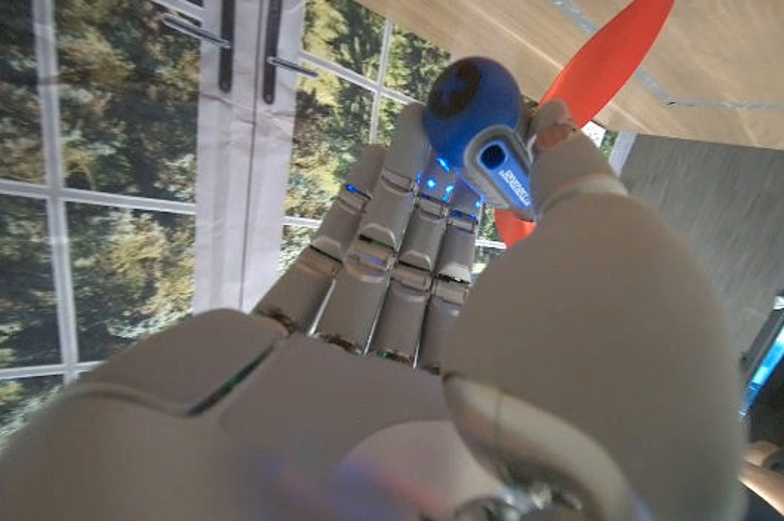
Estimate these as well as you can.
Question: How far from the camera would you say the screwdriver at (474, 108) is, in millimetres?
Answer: Maybe 101 millimetres.

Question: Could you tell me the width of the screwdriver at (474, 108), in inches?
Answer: Probably around 1.2 inches.

